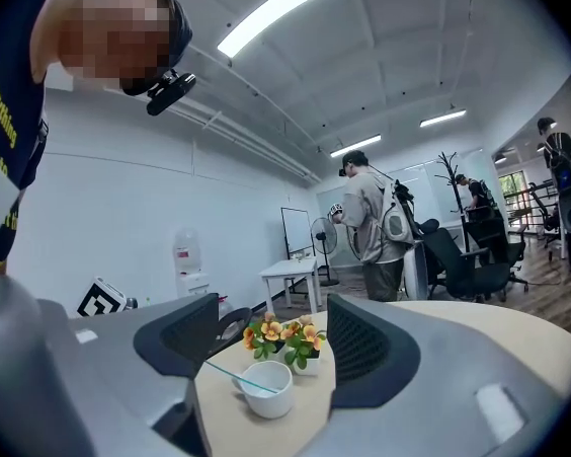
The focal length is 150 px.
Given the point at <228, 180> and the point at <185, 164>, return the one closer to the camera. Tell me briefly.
The point at <185, 164>, I think.

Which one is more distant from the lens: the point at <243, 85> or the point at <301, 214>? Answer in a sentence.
The point at <301, 214> is the more distant one.

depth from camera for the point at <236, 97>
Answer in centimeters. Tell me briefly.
Estimated at 180 cm.

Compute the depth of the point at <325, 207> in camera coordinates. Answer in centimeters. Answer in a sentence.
I'd say 472 cm.

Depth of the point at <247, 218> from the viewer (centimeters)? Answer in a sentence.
I'd say 255 cm.

